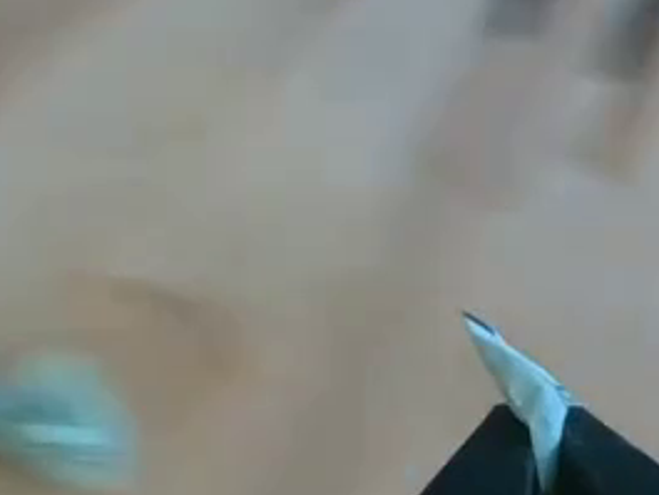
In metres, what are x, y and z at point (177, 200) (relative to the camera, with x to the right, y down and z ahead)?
(-0.038, -0.012, 0.221)

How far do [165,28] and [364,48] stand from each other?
0.065m

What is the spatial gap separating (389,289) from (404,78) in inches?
3.46

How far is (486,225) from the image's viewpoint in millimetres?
253

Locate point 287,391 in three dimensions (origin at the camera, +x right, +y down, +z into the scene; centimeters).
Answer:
(-1.0, 3.5, 19.8)

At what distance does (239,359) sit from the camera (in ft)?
0.655

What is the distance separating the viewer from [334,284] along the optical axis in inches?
8.71

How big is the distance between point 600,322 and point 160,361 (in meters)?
0.132

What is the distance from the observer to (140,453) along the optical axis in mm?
179

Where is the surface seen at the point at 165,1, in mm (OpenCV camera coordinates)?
(-47, -73, 262)

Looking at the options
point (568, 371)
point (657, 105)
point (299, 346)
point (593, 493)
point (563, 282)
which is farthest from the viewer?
point (657, 105)

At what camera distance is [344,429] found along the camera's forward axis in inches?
7.75

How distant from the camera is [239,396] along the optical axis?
0.636 ft

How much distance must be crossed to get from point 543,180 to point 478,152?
0.082 feet

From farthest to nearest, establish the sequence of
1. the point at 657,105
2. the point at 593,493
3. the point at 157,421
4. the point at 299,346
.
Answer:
the point at 657,105
the point at 299,346
the point at 157,421
the point at 593,493

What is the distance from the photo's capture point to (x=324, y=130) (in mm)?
253

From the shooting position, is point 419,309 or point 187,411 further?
point 419,309

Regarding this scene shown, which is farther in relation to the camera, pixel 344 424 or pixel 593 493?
pixel 344 424

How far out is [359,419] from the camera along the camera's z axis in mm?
200

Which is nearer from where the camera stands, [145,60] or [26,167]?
[26,167]

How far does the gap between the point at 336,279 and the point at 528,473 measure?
142 millimetres

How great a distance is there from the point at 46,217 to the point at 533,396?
0.467 feet

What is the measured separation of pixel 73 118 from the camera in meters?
0.226
